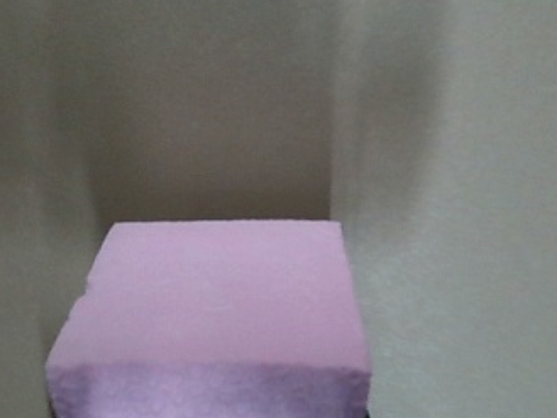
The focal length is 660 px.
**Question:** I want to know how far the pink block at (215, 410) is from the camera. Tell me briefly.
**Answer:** About 12.1 cm from the camera.

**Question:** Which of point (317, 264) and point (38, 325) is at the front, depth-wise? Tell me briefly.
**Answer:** It looks like point (317, 264) is nearer.

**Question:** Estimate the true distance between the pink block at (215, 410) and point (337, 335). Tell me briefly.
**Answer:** approx 2.6 cm

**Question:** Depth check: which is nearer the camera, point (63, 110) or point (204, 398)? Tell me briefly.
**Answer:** Closer: point (204, 398)

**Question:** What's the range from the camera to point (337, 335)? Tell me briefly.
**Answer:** The depth is 12.5 cm.

